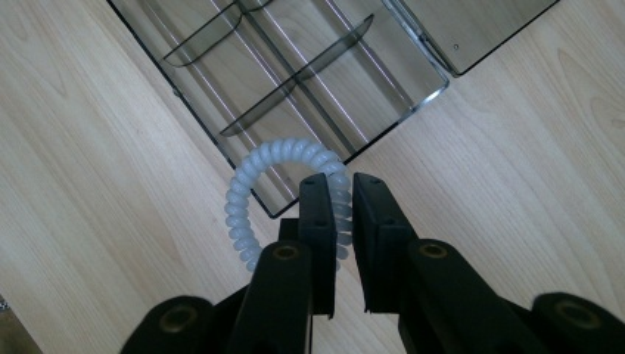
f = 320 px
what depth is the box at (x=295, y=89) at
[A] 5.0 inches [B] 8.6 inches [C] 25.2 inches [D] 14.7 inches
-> B
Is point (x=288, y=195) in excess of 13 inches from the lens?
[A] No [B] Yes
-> A
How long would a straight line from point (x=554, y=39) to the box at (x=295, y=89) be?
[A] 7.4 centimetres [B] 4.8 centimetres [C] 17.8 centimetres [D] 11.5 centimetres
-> C
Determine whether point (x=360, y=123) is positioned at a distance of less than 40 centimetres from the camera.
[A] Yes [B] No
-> A
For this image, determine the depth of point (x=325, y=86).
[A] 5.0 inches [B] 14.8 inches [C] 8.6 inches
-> C
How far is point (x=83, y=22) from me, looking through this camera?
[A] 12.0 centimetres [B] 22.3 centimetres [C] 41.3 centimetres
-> B
